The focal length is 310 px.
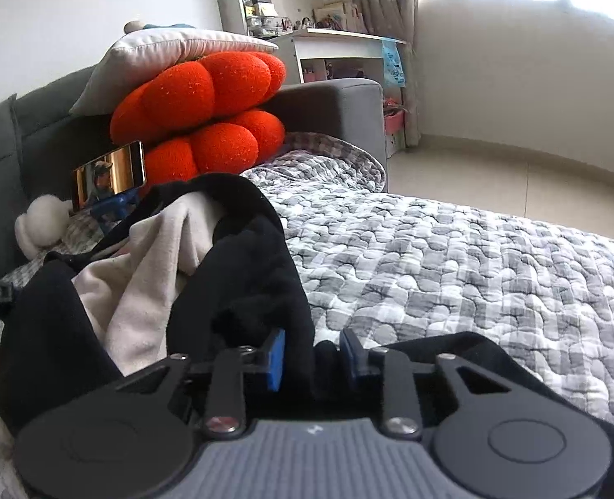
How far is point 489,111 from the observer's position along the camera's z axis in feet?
4.90

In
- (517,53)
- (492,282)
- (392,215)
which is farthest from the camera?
(517,53)

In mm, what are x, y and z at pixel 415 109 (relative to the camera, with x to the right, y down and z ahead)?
(682, -889, 1708)

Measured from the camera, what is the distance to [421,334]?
159 millimetres

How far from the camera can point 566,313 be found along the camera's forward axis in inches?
5.74

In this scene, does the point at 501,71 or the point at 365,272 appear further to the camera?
the point at 501,71

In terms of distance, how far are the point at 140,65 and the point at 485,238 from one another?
22.36 inches

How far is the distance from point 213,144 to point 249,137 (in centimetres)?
6.5

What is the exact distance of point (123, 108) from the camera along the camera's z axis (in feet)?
1.39

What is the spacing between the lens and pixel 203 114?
18.17 inches

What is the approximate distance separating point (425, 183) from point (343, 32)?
2.638 feet

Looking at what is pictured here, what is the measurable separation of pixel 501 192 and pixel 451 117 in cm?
74.6

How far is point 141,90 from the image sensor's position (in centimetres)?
42.5

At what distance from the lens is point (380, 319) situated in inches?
6.89

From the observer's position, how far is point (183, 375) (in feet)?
0.25

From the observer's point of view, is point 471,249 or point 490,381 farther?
point 471,249

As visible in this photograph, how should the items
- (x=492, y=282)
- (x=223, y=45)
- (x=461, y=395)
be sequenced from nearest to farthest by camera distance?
(x=461, y=395) < (x=492, y=282) < (x=223, y=45)

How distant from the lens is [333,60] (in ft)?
5.08

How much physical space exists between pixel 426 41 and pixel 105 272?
2060 mm

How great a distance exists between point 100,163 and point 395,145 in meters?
1.75

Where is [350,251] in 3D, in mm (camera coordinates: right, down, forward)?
(34, 2, 240)

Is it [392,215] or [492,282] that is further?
[392,215]

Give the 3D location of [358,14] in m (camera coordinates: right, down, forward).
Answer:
(0.306, -1.458, 1.458)
